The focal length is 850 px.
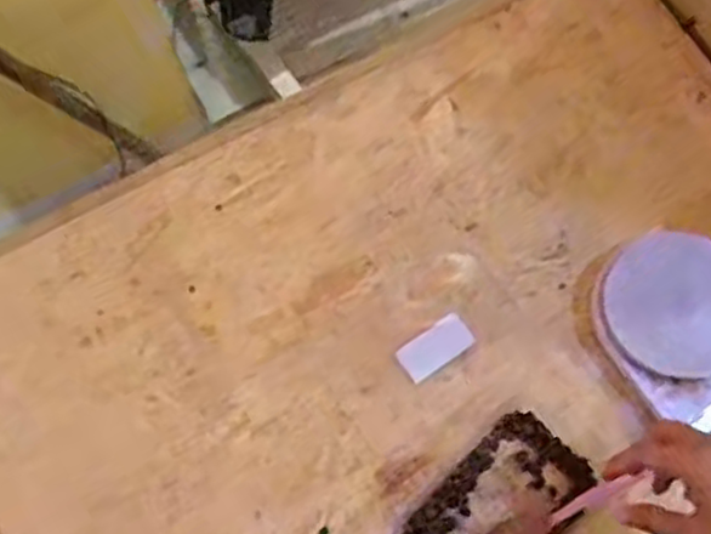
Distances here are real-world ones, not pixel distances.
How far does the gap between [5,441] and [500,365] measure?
42.4 cm

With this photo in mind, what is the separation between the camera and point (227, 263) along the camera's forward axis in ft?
2.519

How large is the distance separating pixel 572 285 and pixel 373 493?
9.77 inches

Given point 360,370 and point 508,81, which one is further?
point 508,81

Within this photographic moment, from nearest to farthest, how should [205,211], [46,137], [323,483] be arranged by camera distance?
1. [323,483]
2. [205,211]
3. [46,137]

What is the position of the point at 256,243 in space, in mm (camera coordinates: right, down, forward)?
(-90, -21, 772)

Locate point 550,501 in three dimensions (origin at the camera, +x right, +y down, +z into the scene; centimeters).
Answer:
(15.7, 19.0, 67.8)

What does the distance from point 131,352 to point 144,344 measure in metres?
0.013

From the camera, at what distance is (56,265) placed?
779 millimetres

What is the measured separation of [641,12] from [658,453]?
46.8cm

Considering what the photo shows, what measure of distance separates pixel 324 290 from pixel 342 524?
0.201 metres

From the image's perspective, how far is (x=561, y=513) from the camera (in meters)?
0.675

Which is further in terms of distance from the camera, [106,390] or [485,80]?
[485,80]

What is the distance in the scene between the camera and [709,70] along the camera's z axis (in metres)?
0.814

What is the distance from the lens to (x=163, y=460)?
70.9cm

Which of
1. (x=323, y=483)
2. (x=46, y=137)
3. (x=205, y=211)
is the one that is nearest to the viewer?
(x=323, y=483)

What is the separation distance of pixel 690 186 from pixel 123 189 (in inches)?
20.99

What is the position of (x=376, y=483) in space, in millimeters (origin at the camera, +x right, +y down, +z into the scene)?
(18, 178, 692)

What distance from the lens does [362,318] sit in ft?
2.441

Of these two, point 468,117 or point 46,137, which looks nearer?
point 468,117

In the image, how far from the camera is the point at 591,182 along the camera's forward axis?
78.3cm

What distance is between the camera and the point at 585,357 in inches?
28.33

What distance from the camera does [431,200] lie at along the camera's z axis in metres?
0.781
